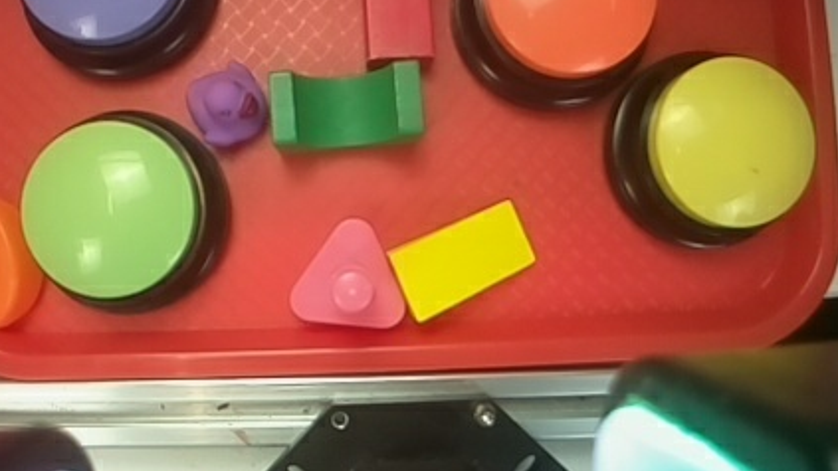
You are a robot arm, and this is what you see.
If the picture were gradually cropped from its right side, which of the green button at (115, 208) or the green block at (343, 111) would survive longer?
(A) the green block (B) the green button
(B)
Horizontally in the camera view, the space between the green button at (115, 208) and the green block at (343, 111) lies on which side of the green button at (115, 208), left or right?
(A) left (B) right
(B)
